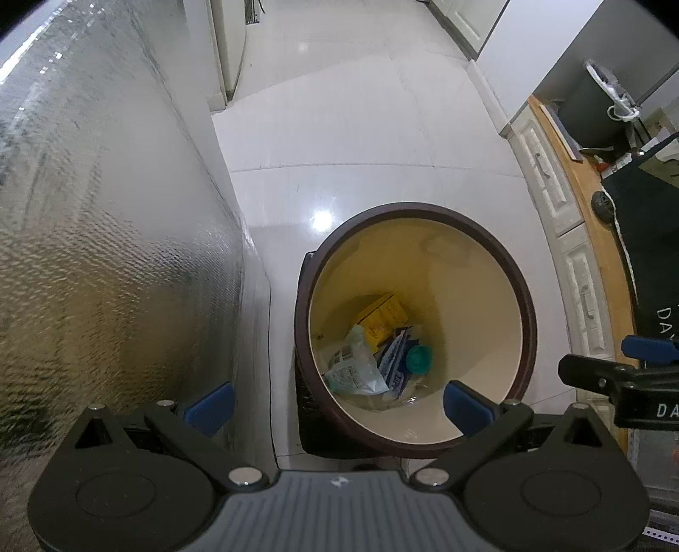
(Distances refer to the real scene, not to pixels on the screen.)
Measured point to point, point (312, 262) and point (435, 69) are 1.397 m apart.
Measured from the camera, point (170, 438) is 0.071 m away.
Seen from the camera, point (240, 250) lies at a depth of 0.435 m.
